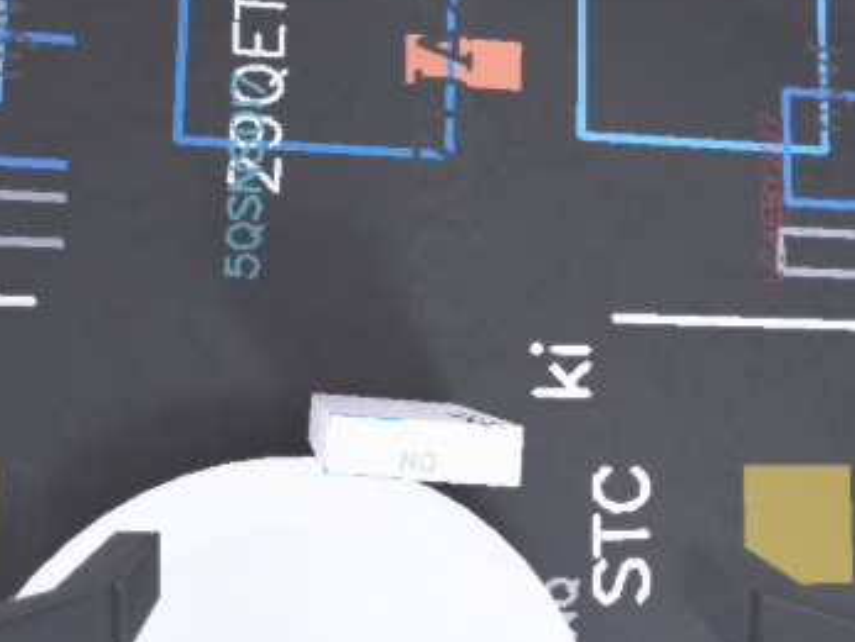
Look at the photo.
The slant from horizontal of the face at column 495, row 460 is 0 degrees.
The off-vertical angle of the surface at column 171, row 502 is 51 degrees.
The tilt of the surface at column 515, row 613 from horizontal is 39 degrees.
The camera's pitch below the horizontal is 78 degrees.
